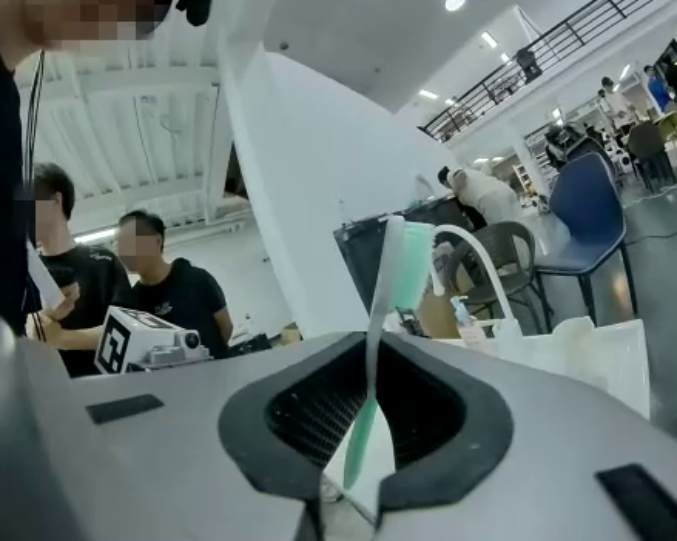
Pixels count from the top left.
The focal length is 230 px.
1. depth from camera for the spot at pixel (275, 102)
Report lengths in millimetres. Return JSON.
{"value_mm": 1008}
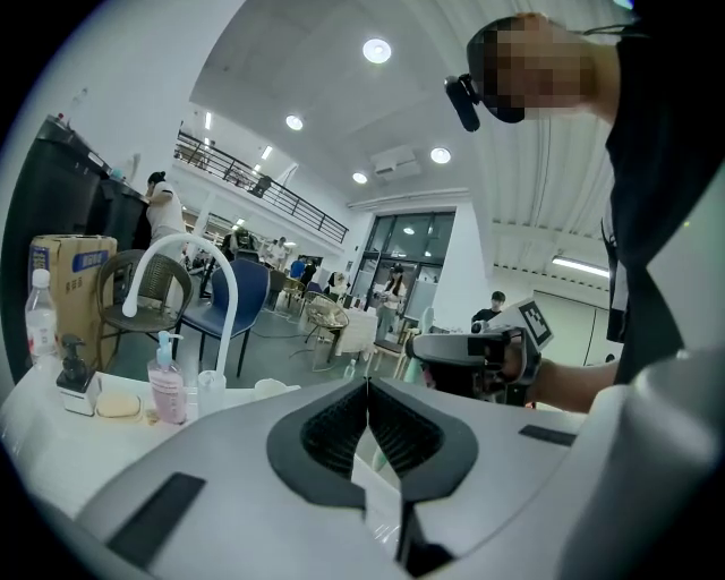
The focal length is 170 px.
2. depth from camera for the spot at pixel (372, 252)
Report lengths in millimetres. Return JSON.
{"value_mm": 6276}
